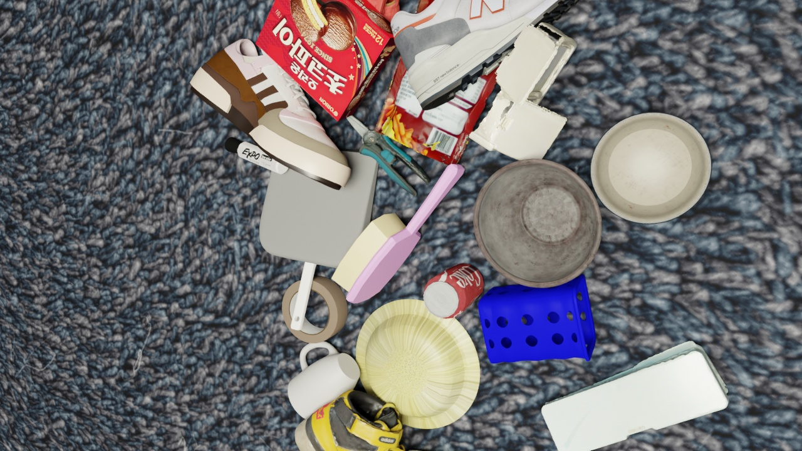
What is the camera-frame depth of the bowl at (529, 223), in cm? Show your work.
Edge pixels: (537, 159), (537, 288)
Physical size across the view ≈ 14.9 cm
Size in pixels = 288 - 159 = 129 px
Focal length ≈ 570 px
Depth = focal length * physical size / size in pixels = 570 * 14.9 / 129 = 65.8 cm
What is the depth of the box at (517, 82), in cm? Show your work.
Edge pixels: (557, 28), (504, 155)
Physical size across the view ≈ 14.4 cm
Size in pixels = sqrt((557 - 504)^2 + (155 - 28)^2) = 138 px
Depth = focal length * physical size / size in pixels = 570 * 14.4 / 138 = 59.5 cm
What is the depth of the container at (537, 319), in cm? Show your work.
Edge pixels: (480, 318), (593, 319)
Physical size across the view ≈ 13.4 cm
Size in pixels = sqrt((593 - 480)^2 + (319 - 318)^2) = 113 px
Depth = focal length * physical size / size in pixels = 570 * 13.4 / 113 = 67.6 cm
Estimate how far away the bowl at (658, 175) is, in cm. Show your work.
Edge pixels: (590, 167), (711, 167)
Physical size across the view ≈ 13.0 cm
Size in pixels = 711 - 590 = 121 px
Depth = focal length * physical size / size in pixels = 570 * 13.0 / 121 = 61.2 cm
